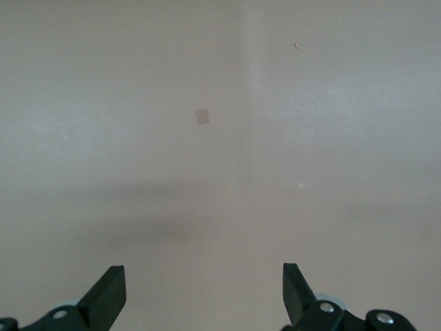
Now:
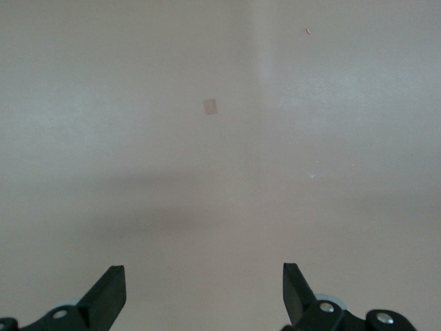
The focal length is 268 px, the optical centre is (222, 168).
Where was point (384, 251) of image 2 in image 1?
[373, 260]
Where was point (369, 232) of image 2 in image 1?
[358, 241]
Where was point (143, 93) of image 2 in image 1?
[138, 103]
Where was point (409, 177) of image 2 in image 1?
[396, 187]
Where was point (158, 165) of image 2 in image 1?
[151, 172]
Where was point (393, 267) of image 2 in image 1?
[381, 276]
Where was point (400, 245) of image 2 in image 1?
[388, 254]
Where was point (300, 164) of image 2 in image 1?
[289, 173]
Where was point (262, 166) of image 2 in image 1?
[253, 175]
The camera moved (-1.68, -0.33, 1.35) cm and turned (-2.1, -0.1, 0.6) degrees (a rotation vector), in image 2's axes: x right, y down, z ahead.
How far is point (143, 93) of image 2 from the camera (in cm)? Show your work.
In image 1: (138, 103)
Lens distortion: small
Without the rotation = (138, 103) rotated by (2.1, 0.1, -0.6) degrees = (137, 93)
Disparity in x = 137 − 143 = -6 px, too small to triangulate
Depth ≈ 53.2 cm
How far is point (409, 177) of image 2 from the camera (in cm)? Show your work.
In image 1: (396, 187)
Lens distortion: small
Without the rotation = (396, 187) rotated by (2.1, 0.1, -0.6) degrees = (396, 175)
Disparity in x = 396 − 409 = -13 px
Pixels from centre = 396 − 222 = 174 px
Depth = (focal length × move right − pixels from centre × move ahead) ÷ disparity = (268 × (-1.68) − 174 × 1.35) ÷ (-13) = (-450.24 − 234.9) ÷ (-13) = -685.14 ÷ (-13) = 52.7 cm
